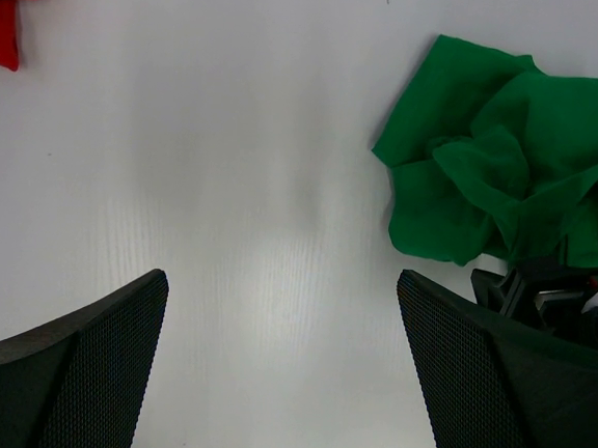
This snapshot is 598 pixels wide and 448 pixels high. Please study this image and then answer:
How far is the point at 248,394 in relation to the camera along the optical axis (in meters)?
0.377

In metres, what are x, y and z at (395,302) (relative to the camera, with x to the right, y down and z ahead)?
(0.089, 0.073, 0.378)

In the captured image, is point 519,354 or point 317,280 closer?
point 519,354

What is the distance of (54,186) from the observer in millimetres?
340

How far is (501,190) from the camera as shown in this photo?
0.262 metres

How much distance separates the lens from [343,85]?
13.80 inches

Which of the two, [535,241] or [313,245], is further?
[313,245]

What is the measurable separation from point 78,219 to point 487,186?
32.2cm

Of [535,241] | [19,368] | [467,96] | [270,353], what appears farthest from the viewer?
[270,353]

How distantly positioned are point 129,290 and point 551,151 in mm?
262

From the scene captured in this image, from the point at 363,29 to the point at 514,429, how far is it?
1.107ft

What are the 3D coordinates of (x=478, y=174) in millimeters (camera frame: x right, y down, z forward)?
(118, -32, 270)

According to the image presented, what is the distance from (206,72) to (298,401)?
0.308 m

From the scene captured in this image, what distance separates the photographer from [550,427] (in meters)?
0.068

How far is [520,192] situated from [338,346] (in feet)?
0.678

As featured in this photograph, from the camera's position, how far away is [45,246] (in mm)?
345

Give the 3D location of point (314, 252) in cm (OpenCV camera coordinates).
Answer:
(1.3, 2.6, 36.6)

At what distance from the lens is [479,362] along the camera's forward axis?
93 mm

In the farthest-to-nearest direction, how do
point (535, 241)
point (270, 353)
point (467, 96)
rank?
1. point (270, 353)
2. point (467, 96)
3. point (535, 241)

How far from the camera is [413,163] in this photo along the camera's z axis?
13.41 inches

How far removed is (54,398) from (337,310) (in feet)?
1.023

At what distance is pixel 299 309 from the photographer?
371mm

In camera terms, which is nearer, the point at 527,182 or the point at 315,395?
the point at 527,182
